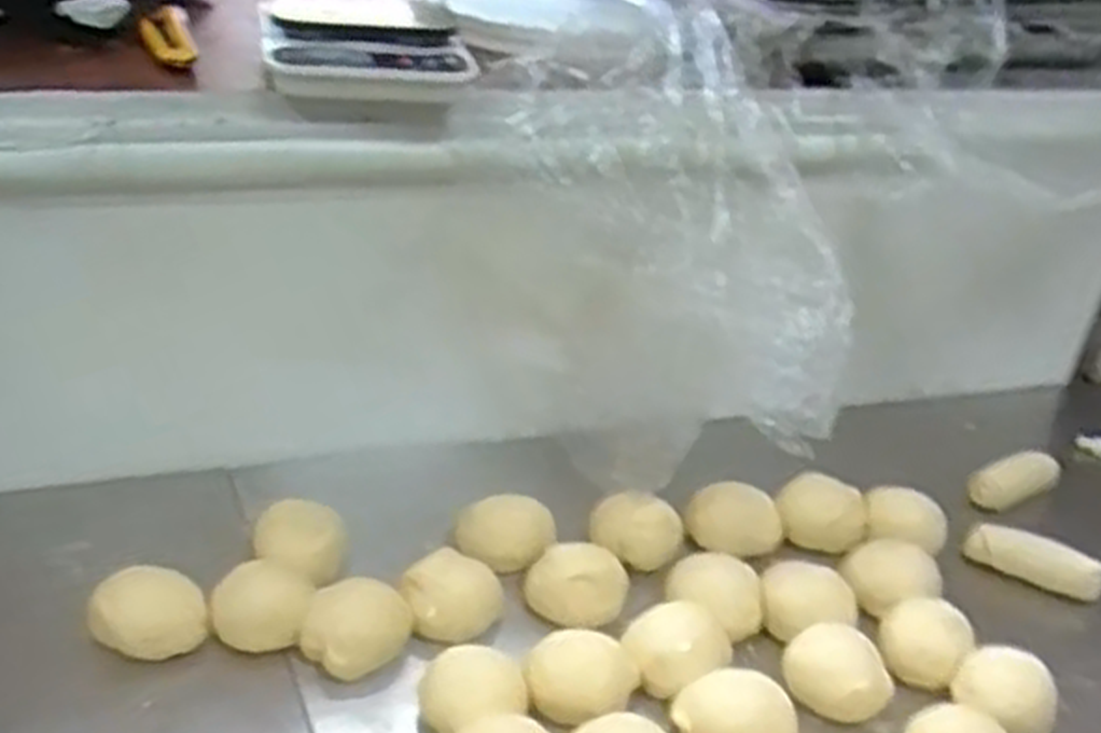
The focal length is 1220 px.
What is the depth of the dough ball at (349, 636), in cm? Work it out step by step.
Opposite edges: (299, 630), (412, 629)
Physical size ≈ 6.8 cm
Apparent size = √((412 - 299)² + (630 - 629)²) = 113 px
Depth = focal length · physical size / apparent size = 1220 · 6.8 / 113 = 73.4 cm
